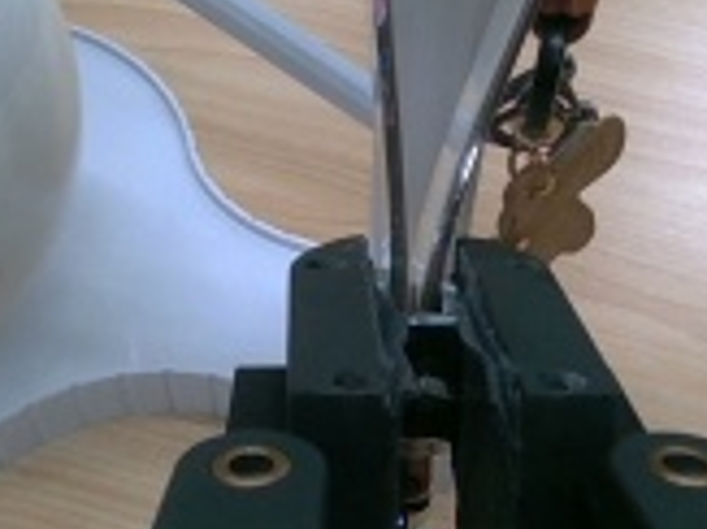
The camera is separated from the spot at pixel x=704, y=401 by 222 millimetres.
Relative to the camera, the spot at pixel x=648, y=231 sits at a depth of 258 millimetres.
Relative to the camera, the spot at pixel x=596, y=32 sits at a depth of 320 millimetres.
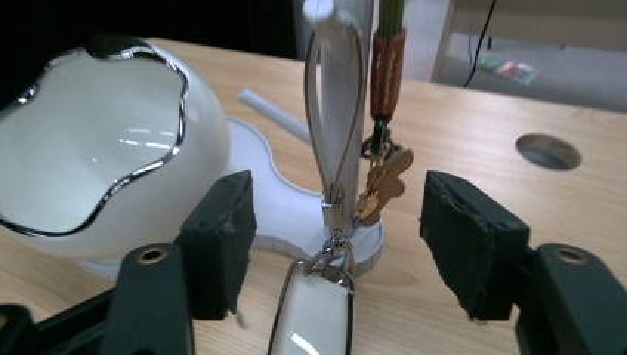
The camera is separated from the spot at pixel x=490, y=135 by 293 millimetres.
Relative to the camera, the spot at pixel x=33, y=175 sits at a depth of 197 millimetres.
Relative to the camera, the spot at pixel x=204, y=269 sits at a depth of 71 millimetres.
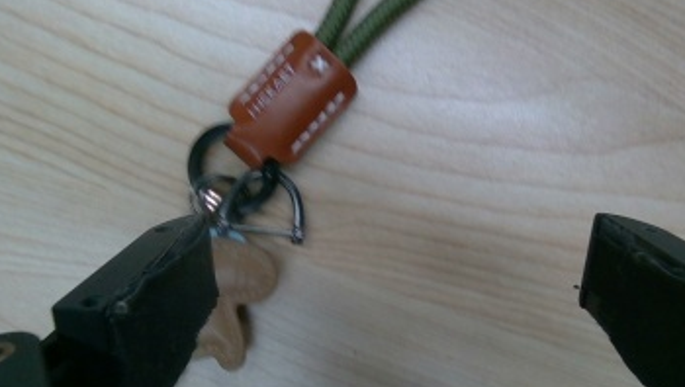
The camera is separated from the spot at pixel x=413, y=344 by 138 millimetres.
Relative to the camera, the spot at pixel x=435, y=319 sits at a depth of 137 millimetres.
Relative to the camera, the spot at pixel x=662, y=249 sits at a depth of 70 millimetres.
